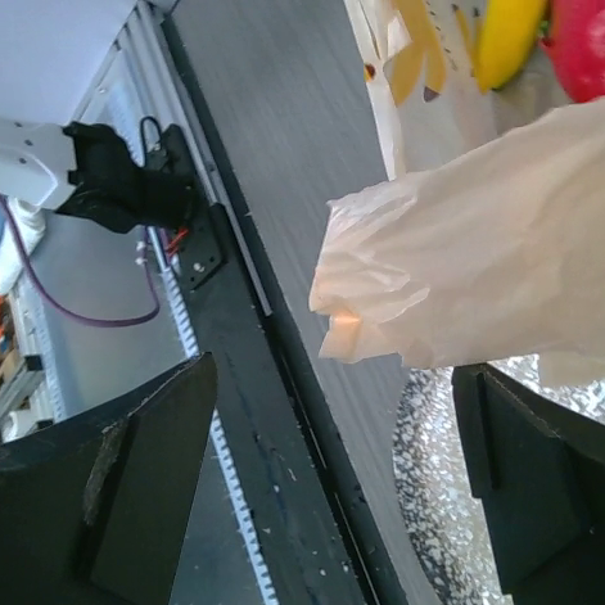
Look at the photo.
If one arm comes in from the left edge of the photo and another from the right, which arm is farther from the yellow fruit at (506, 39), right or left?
Left

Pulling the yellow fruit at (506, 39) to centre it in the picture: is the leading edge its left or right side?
Left

